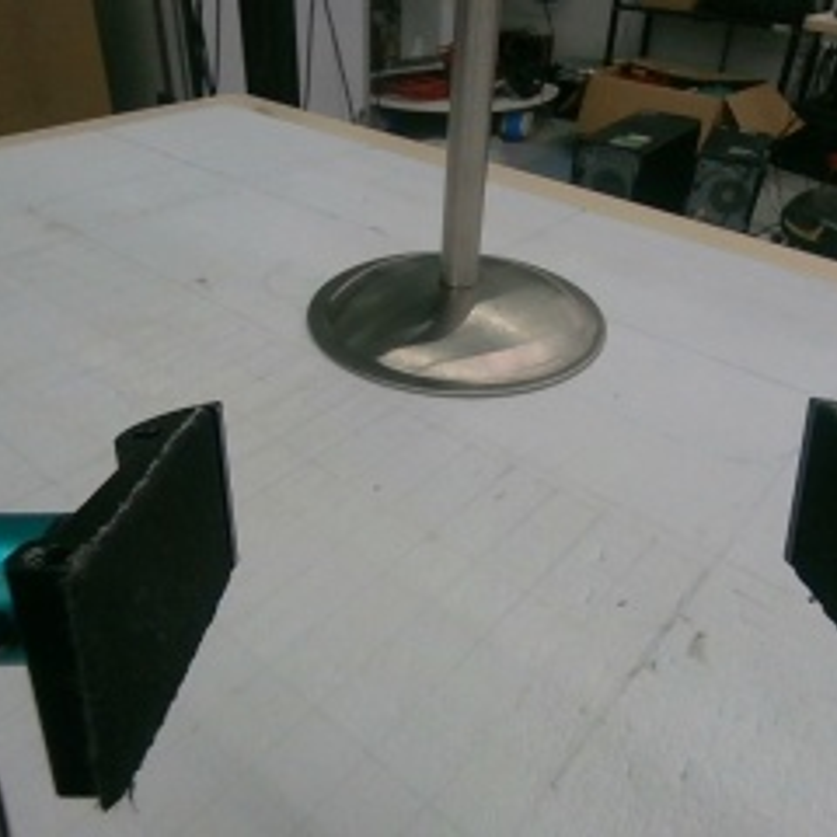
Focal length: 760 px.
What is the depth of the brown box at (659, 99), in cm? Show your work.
Real span ≈ 69.8 cm
Edge pixels: (582, 95), (791, 107)
Span in pixels = √((791 − 582)² + (107 − 95)²) = 209 px
Depth = focal length × real span / span in pixels = 760 × 69.8 / 209 = 253.8 cm
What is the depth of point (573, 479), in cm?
28.4
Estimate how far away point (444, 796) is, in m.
0.184
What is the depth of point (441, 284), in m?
0.377
